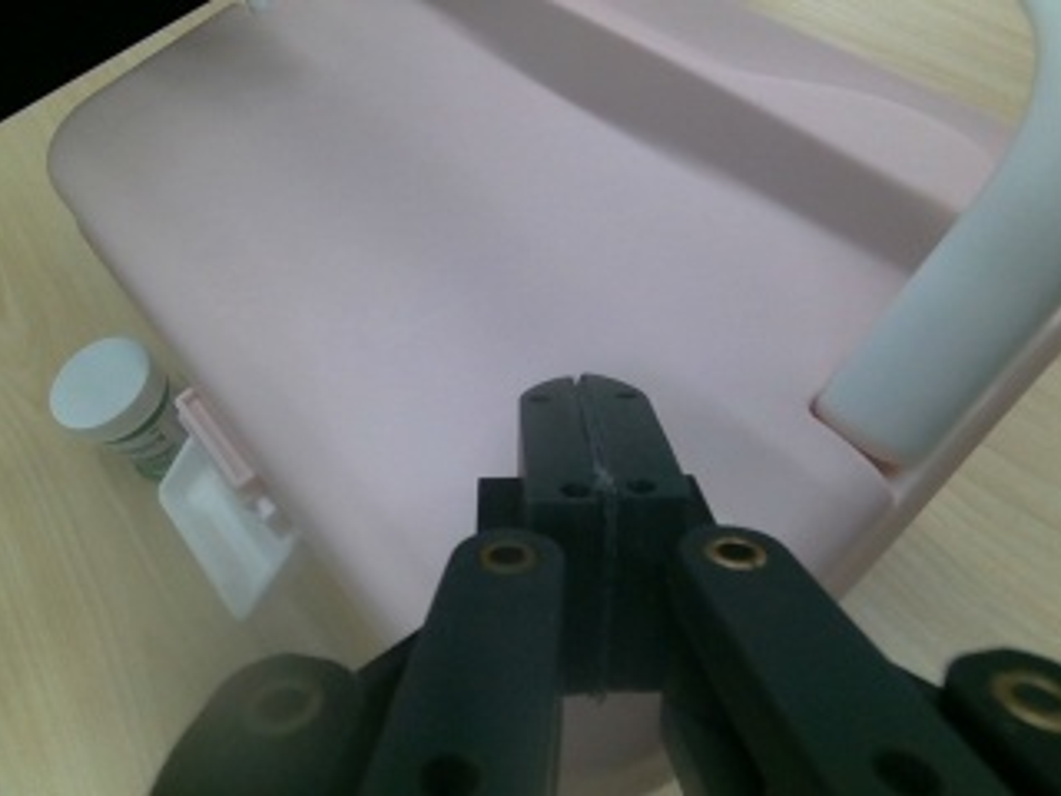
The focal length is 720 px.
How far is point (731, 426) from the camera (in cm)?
9.9
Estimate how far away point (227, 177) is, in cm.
16.2
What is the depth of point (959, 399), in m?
0.090
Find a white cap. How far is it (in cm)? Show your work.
Position in the image: (111, 386)
Edges: (71, 427), (146, 352)
Apparent size = sqrt((146 - 71)**2 + (427 - 352)**2) = 106 px
True size ~ 3.8 cm
Distance = focal length * true size / apparent size = 720 * 3.8 / 106 = 25.8 cm
